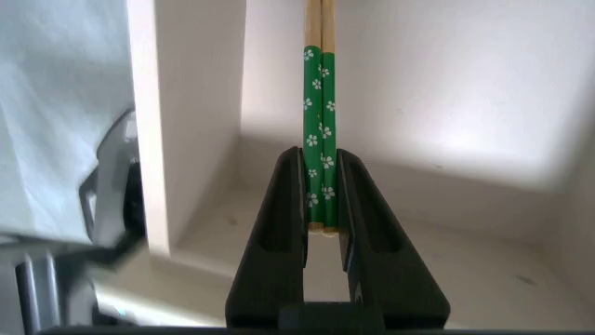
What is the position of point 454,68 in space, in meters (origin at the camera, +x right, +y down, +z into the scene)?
(0.123, -0.076, 0.235)

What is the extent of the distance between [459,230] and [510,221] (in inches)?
1.73

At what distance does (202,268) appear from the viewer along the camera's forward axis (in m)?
0.215

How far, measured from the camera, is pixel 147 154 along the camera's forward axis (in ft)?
0.564

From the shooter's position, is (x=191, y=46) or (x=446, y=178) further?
(x=446, y=178)

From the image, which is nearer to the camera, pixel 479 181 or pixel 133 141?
pixel 479 181

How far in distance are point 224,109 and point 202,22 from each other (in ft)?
0.254

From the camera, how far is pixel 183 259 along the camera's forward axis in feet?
0.719

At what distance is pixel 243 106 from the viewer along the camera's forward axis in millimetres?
291

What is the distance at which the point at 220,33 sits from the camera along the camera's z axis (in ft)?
0.710

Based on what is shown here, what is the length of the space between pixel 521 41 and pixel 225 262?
0.879ft

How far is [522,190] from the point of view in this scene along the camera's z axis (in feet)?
0.859

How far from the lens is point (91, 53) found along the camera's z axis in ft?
2.303

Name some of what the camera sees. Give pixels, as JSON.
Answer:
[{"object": "chopsticks", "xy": [317, 140]}]

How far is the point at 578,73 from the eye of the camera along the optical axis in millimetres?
217

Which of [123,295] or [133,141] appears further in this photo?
[133,141]

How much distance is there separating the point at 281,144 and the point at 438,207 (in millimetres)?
162

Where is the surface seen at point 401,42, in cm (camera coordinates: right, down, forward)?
(8.2, -9.7, 23.6)
